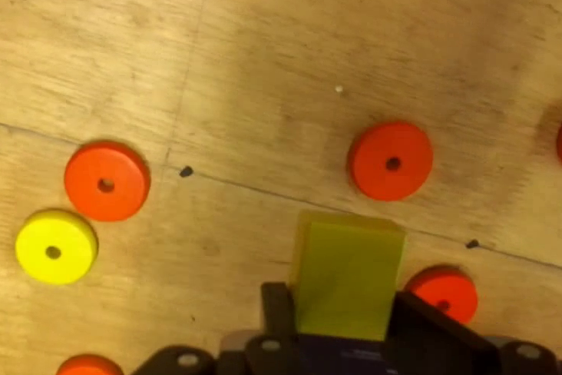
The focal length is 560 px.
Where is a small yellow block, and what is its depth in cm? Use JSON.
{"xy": [348, 244], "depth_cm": 15.3}
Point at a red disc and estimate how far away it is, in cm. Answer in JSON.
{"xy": [441, 284], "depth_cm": 28.0}
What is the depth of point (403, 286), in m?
0.291
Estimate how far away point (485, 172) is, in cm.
26.2
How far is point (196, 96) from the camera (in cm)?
24.2
